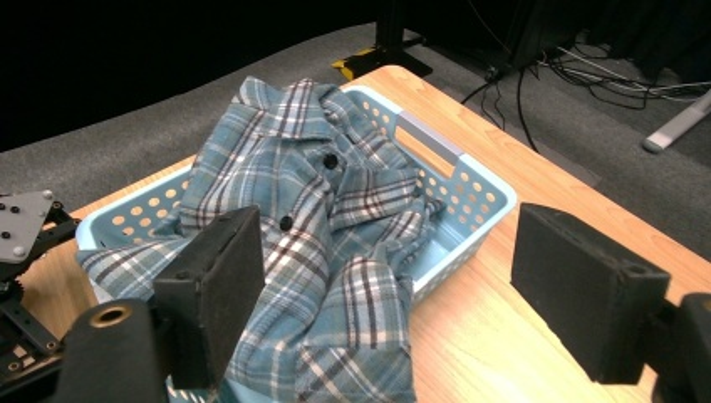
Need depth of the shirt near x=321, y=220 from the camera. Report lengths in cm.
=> 25.3 cm
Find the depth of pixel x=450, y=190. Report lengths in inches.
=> 14.0 in
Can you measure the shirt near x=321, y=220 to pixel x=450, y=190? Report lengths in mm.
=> 157 mm
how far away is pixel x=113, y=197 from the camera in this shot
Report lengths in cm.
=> 40.5 cm
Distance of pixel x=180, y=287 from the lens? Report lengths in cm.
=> 6.3 cm
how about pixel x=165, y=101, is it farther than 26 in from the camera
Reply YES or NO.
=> YES
